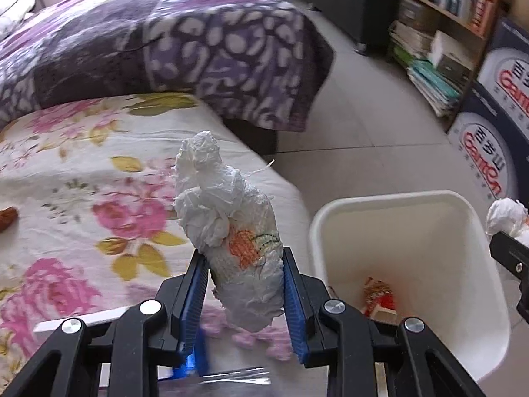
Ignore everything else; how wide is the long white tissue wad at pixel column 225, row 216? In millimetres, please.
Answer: 35 mm
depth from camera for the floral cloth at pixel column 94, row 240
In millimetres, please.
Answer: 244 mm
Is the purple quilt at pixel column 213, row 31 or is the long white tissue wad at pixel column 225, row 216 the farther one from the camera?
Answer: the purple quilt
